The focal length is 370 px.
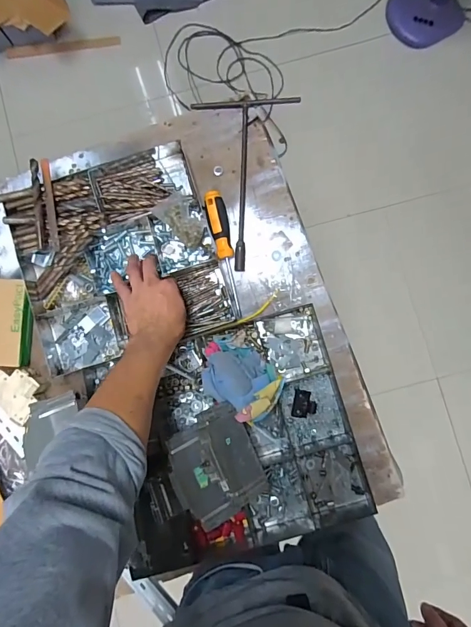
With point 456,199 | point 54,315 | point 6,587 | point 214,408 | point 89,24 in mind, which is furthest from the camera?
point 89,24

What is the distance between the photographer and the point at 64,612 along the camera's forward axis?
0.20 metres

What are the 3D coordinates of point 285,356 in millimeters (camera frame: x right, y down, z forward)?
(77, 66, 570)

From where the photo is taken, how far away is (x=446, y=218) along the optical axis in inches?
48.06

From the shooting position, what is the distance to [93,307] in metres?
0.61

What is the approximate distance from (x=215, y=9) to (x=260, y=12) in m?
0.16

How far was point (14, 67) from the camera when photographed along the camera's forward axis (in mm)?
1299

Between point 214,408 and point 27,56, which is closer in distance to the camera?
point 214,408

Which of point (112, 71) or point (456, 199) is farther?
point (112, 71)

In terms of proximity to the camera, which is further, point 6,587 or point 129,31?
point 129,31

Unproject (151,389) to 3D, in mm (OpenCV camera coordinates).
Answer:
(-95, 86, 423)

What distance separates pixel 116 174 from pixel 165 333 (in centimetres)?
30.3

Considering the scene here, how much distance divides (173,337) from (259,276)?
194 mm

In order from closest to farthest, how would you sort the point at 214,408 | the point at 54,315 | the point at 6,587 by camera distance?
the point at 6,587 → the point at 214,408 → the point at 54,315

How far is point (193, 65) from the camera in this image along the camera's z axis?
131.0 centimetres

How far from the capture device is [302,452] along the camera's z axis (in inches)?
22.40

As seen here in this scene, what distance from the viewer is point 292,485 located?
0.57 metres

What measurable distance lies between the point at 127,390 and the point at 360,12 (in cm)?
150.8

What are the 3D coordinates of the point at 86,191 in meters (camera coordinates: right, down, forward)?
(-0.238, -0.195, 0.596)

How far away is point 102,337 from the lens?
606 millimetres

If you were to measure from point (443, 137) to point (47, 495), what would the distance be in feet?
4.89

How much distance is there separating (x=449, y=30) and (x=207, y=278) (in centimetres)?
132.7

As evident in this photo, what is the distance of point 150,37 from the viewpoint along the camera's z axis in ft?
4.38
